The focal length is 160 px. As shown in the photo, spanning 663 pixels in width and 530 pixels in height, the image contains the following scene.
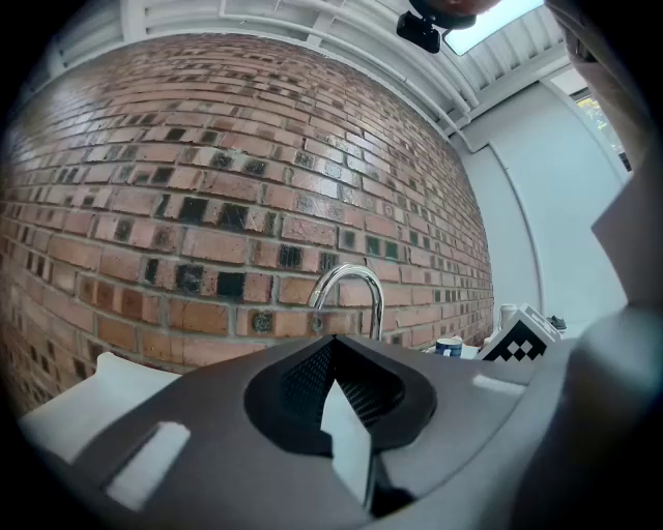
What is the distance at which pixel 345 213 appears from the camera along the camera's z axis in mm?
359

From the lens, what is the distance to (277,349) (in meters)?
0.083

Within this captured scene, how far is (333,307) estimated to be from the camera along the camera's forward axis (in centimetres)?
30.9

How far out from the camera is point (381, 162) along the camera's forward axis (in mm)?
463

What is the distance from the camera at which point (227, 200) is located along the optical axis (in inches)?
9.73

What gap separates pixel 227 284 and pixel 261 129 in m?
0.366

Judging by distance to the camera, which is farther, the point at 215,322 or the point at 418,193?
the point at 418,193

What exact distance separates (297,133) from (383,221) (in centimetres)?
33.4

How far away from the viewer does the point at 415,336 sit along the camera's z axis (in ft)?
1.342

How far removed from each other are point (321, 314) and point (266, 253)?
156 millimetres

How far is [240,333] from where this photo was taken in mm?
228

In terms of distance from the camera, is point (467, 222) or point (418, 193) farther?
point (467, 222)

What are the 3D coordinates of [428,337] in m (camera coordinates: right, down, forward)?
(0.317, 0.246, 0.437)

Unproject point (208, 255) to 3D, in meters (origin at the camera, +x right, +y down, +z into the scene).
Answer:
(-0.207, -0.014, 0.223)

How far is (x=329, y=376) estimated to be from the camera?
0.097 metres

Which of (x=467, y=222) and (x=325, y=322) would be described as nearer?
(x=325, y=322)

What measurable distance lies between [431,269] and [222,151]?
67.8 cm

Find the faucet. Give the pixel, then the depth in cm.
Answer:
(377, 301), 26.7 cm
